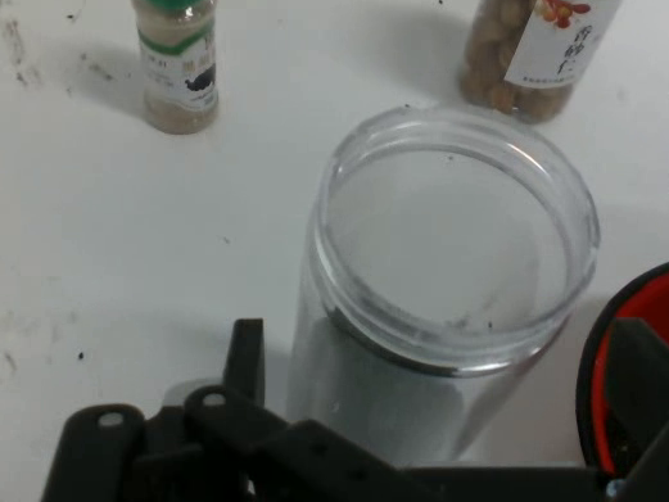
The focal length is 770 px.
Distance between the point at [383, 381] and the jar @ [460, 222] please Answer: 4.2cm.
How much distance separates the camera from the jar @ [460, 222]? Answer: 17.4cm.
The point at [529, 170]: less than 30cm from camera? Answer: Yep.
